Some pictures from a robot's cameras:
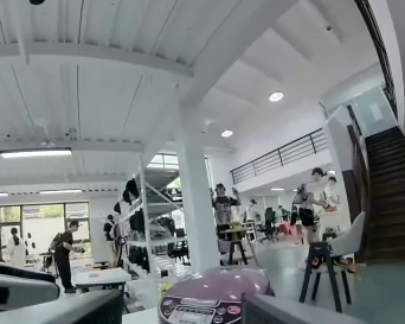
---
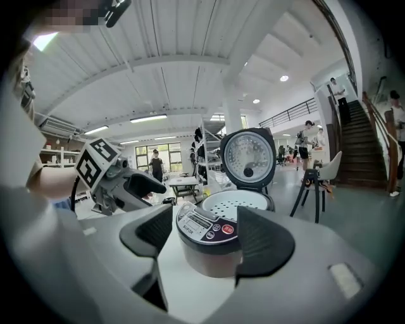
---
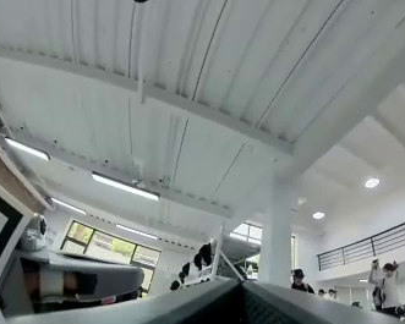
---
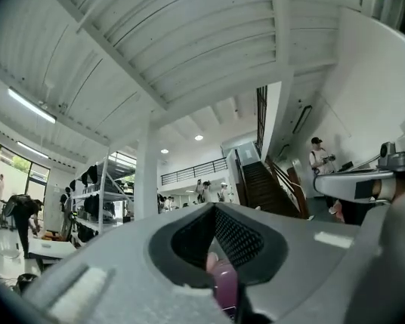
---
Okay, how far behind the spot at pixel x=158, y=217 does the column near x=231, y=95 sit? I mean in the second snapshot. approximately 1.50 m
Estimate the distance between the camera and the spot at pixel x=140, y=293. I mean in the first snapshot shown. approximately 2.17 m
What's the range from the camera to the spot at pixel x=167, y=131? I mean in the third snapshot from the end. approximately 4.44 m
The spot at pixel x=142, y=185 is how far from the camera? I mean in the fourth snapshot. approximately 1.42 m
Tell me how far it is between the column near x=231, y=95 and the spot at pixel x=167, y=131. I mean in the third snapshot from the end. approximately 3.73 m
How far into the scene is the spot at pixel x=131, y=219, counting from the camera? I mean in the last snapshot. approximately 1.57 m
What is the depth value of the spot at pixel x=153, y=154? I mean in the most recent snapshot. approximately 1.72 m
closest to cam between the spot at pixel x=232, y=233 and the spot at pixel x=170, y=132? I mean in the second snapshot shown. the spot at pixel x=232, y=233
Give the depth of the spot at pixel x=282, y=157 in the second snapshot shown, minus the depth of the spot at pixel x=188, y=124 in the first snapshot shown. 2.16 m
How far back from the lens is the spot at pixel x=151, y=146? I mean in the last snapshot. approximately 1.73 m
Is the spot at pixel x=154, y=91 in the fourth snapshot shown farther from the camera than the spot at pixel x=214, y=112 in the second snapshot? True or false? false
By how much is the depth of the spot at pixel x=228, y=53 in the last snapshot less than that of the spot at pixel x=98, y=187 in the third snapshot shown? 3.11 m
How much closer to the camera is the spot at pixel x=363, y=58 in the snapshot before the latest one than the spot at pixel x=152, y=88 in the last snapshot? 0.41 m
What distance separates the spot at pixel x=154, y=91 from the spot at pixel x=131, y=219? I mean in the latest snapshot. approximately 2.02 m
